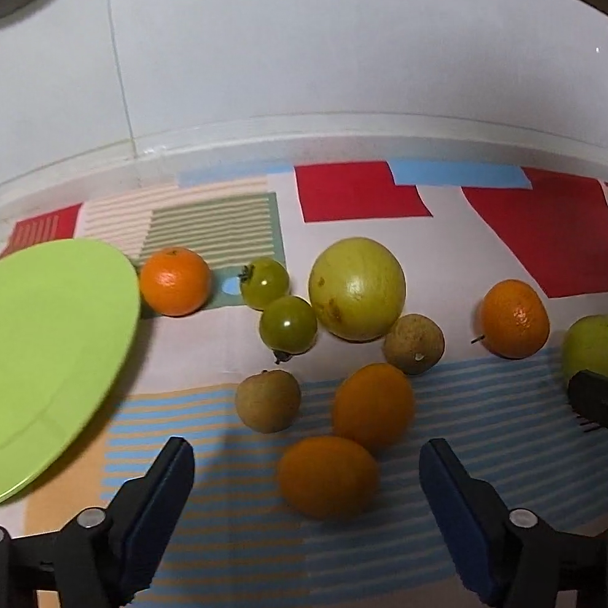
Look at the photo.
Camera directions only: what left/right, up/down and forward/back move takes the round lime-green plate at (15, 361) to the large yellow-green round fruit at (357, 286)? 20.3 cm to the right; 3.6 cm up; 1.7 cm back
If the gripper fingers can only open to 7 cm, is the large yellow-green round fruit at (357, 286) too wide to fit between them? No
